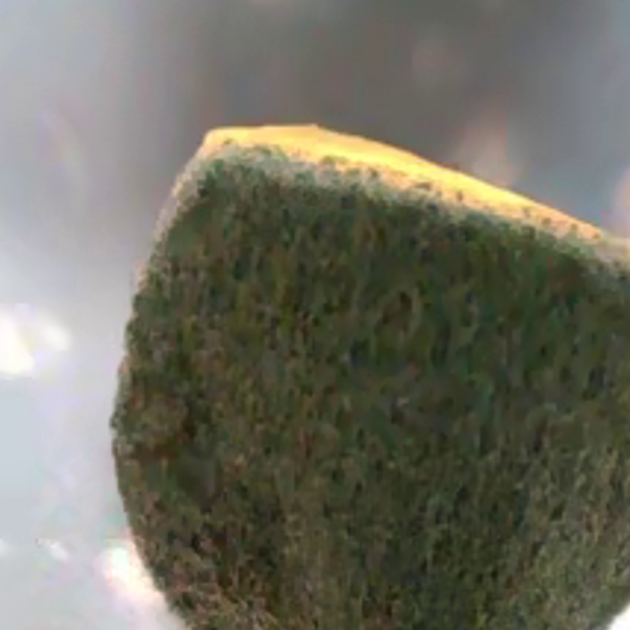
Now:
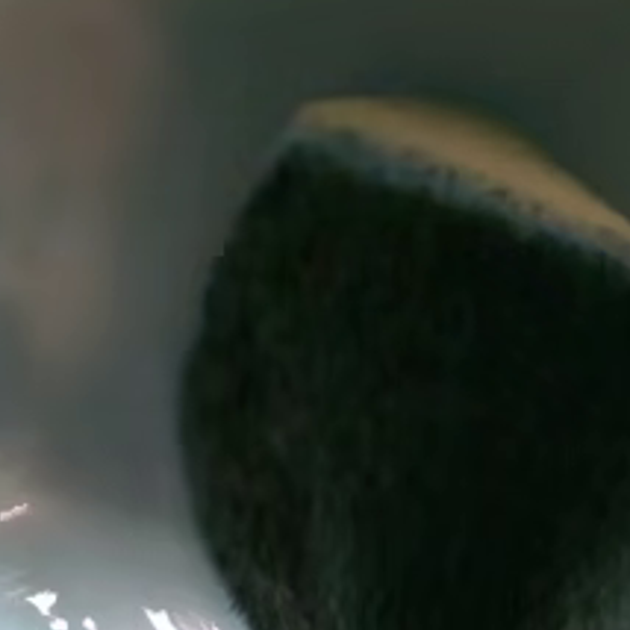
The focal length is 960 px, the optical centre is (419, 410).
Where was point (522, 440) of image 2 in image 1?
moved
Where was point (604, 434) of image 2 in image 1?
moved
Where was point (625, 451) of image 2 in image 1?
moved
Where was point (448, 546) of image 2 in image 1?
moved
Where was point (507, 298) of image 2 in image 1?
moved
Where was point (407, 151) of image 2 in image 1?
moved
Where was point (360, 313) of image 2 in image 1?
moved
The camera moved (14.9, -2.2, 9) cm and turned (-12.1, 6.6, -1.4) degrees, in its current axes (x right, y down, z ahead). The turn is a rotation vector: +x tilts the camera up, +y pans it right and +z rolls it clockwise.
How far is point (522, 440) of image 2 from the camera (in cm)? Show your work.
Same point in image 1: it moved, so can't triangulate
Depth ≈ 8.8 cm
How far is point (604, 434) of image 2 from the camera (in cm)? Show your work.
Same point in image 1: it moved, so can't triangulate
Depth ≈ 8.9 cm
